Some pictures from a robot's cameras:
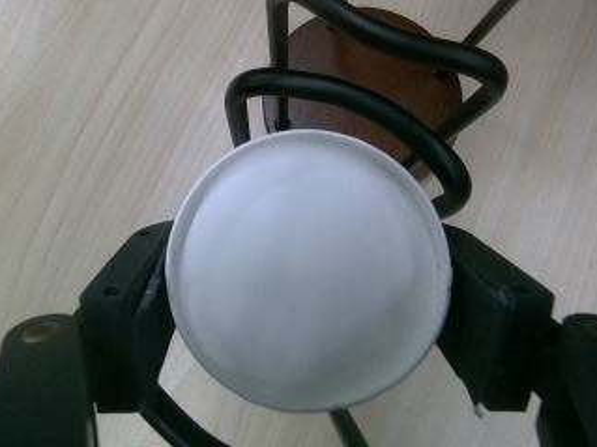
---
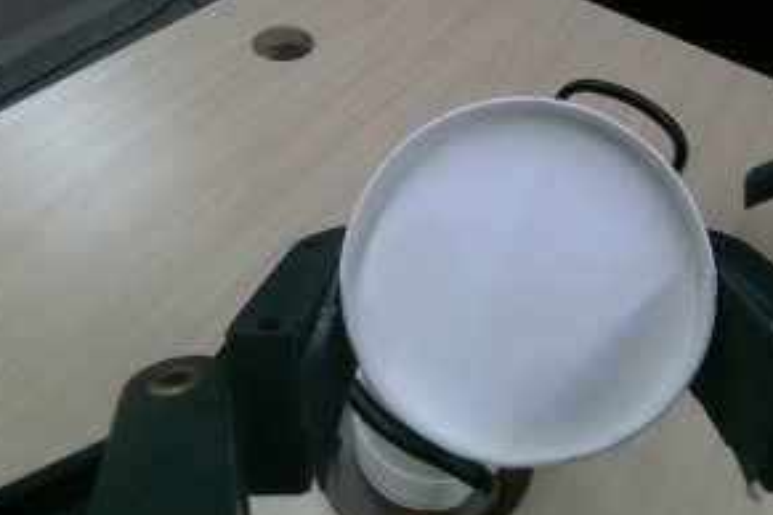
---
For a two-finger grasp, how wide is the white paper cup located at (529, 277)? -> I'd estimate 5.3 centimetres.
